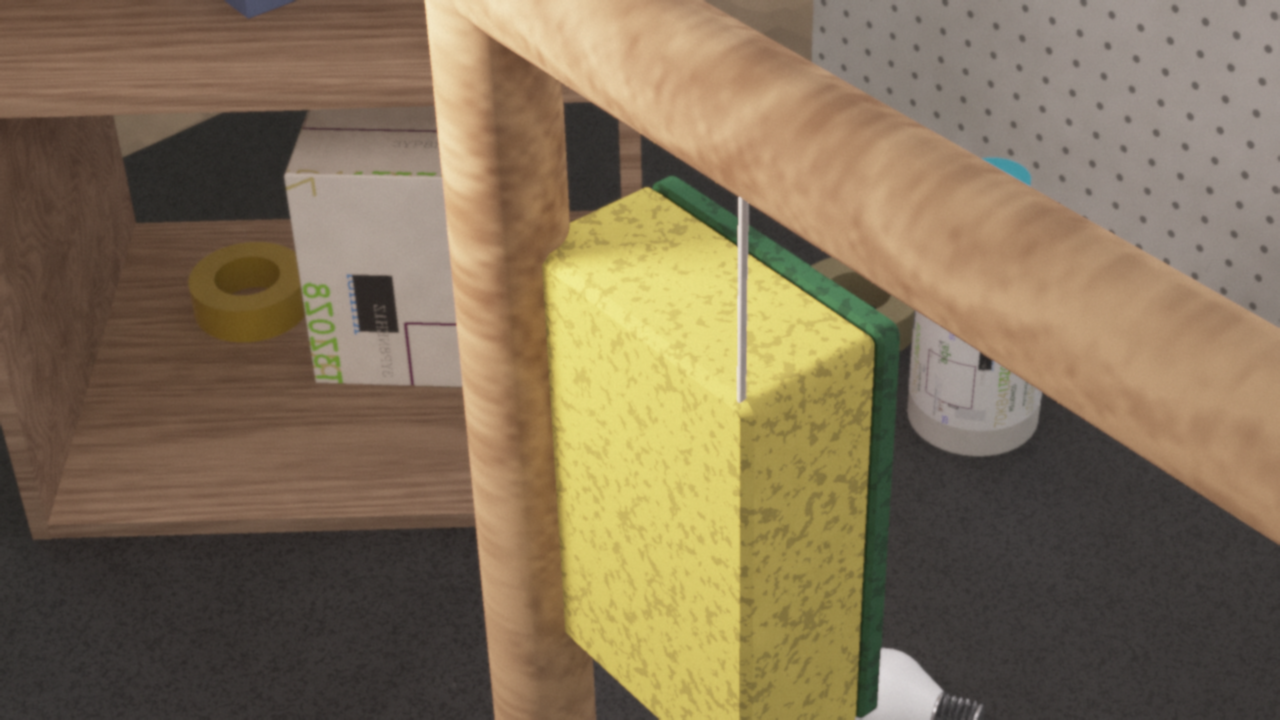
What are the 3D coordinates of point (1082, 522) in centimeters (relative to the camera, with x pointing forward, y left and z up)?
(93.3, -19.3, -7.1)

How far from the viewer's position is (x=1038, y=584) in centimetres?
90.4

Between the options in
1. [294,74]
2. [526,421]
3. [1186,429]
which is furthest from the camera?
[294,74]

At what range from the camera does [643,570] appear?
0.46m

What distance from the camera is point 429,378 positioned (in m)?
1.00

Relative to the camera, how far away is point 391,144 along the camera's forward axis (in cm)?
95.0

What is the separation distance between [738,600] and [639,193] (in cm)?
9.0

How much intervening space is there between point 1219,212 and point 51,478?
762 mm

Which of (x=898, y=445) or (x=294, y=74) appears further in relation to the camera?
(x=898, y=445)

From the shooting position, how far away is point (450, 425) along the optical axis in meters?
0.98

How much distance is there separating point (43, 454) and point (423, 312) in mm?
178

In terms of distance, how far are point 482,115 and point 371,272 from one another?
0.56 meters

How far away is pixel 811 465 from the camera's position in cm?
42.1

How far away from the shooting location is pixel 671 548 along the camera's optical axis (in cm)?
44.6

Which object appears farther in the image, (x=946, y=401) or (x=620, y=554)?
(x=946, y=401)

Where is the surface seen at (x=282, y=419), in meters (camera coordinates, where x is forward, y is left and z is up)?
(0.988, 0.165, -0.027)

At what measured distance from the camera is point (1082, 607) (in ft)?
2.93
